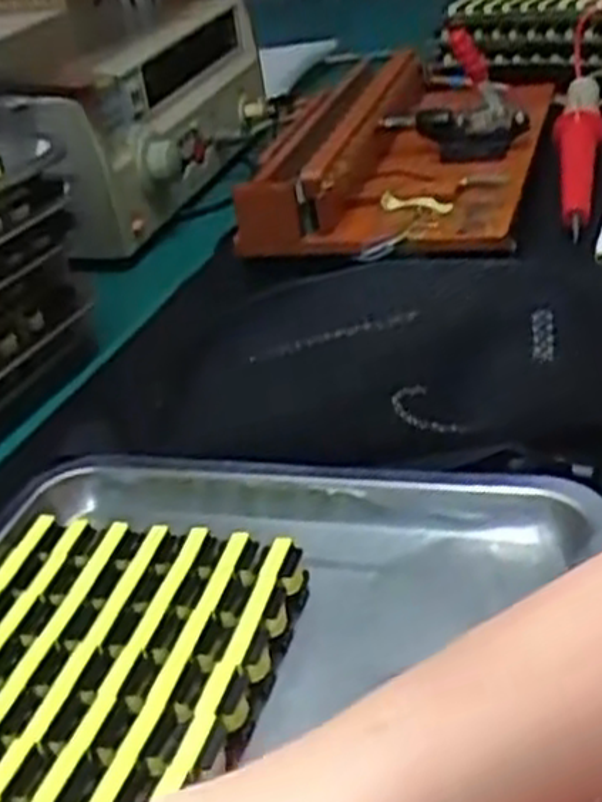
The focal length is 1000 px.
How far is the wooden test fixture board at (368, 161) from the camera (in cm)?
81.5
